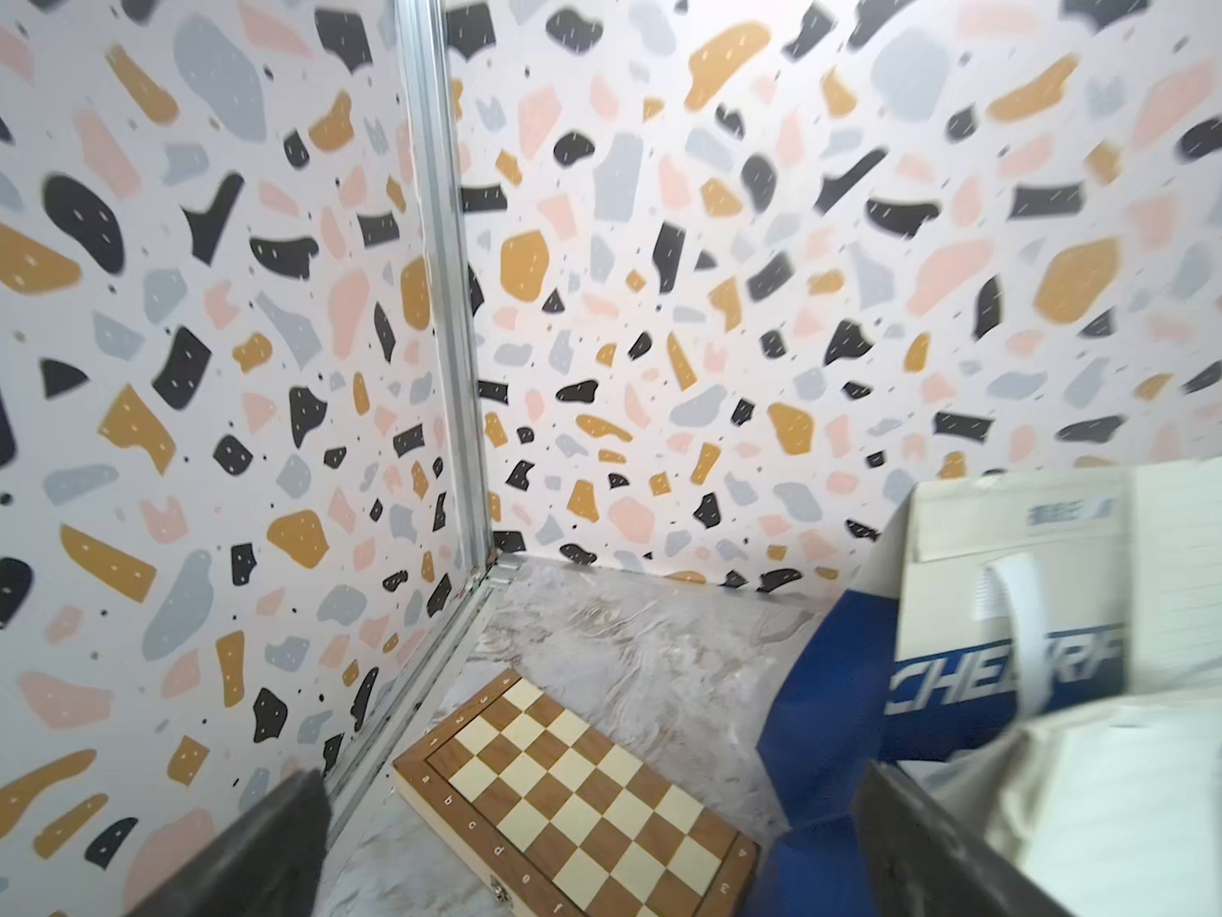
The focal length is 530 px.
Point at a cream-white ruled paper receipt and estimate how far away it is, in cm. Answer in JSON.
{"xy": [1191, 500], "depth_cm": 26.0}
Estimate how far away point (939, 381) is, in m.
0.508
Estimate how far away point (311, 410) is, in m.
0.422
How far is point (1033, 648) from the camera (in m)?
0.257
